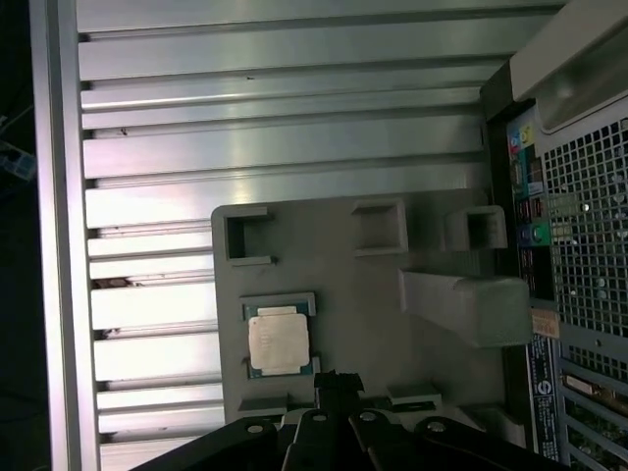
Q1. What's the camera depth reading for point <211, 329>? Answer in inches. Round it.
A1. 12 inches.

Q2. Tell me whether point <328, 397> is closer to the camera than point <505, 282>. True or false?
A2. True.

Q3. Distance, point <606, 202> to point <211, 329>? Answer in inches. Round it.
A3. 11 inches.

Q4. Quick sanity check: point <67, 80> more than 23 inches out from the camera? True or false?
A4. False.

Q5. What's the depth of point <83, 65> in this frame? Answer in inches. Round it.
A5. 12 inches.

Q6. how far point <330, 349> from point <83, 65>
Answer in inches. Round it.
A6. 12 inches.

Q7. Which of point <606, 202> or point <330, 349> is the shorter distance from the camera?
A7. Point <606, 202>.

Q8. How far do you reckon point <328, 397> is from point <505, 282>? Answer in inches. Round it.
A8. 4 inches.

